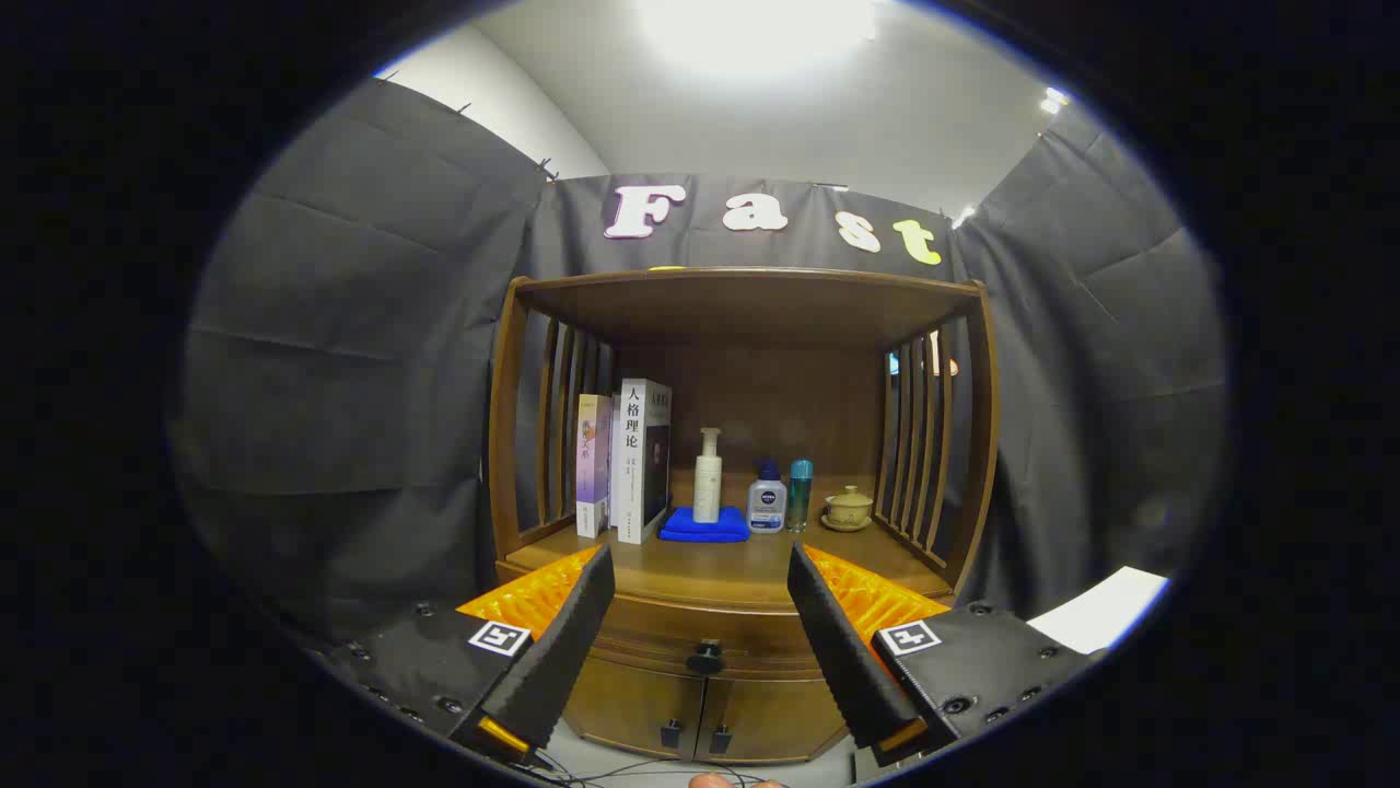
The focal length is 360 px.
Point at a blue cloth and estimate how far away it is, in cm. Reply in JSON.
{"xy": [683, 529], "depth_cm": 51.5}
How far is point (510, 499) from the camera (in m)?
0.38
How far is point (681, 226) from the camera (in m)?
1.24
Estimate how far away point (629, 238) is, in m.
1.21
